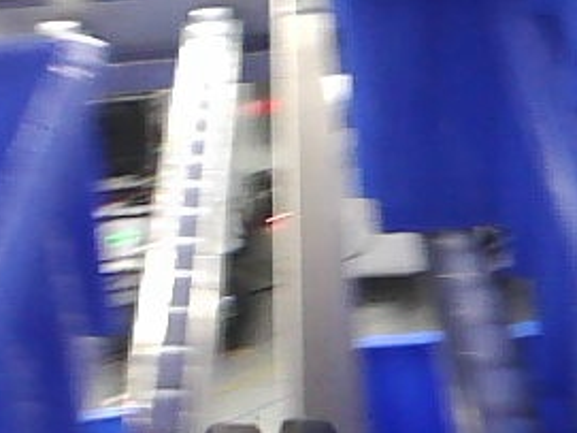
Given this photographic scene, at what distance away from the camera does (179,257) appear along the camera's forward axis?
2.206 feet

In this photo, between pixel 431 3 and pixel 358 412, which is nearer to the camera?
pixel 358 412

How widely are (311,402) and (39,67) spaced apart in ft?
0.70

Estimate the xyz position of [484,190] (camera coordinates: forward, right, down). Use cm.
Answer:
(62.7, 11.6, -1.5)

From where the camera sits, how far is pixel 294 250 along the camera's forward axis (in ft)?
2.04

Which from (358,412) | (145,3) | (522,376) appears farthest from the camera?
(145,3)

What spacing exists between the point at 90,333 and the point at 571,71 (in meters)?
0.28

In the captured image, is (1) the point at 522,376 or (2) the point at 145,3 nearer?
(1) the point at 522,376

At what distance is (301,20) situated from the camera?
3.105 ft

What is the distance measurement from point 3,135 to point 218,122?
1.084 feet

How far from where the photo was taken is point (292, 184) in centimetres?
69.5

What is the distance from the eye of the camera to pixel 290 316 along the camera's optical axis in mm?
564

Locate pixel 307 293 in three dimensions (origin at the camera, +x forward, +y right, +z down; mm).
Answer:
(584, 11, 43)

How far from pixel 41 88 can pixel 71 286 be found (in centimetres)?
10.4

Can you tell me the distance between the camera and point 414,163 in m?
0.62

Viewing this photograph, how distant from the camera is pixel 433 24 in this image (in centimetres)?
56.8

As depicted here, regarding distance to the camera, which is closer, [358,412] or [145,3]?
[358,412]

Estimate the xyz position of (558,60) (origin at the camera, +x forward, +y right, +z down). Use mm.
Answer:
(471, 120, -69)

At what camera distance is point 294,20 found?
0.95 meters

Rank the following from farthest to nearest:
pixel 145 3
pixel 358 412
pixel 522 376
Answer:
pixel 145 3, pixel 522 376, pixel 358 412

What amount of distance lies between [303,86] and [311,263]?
0.26 meters

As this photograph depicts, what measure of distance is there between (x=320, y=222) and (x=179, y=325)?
0.354 ft

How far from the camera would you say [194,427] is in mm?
545
